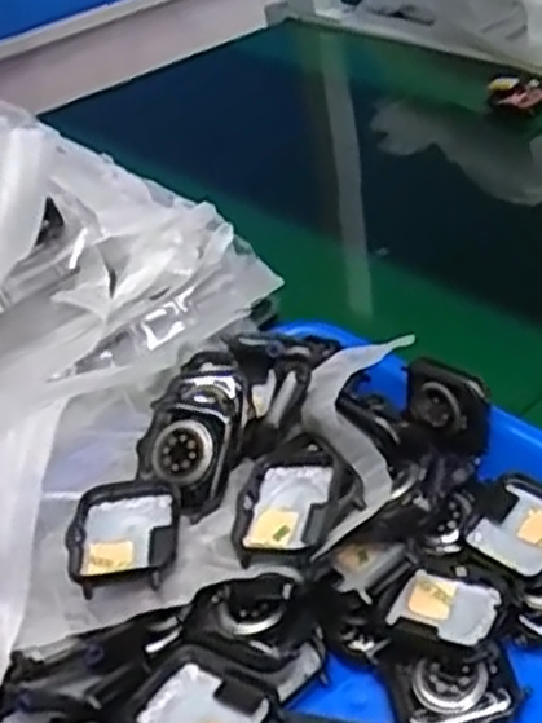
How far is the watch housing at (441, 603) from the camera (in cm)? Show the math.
Edges: (380, 601), (499, 621)
Physical span: about 4.4 cm
Span in pixels = sqrt((499 - 380)^2 + (621 - 601)^2) = 121 px
Focal length: about 930 px
Depth = focal length * physical span / span in pixels = 930 * 4.4 / 121 = 33.8 cm
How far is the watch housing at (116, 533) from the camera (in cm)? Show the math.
Edges: (91, 489), (91, 598)
Physical span: about 4.0 cm
Span in pixels = 598 - 489 = 109 px
Depth = focal length * physical span / span in pixels = 930 * 4.0 / 109 = 34.1 cm
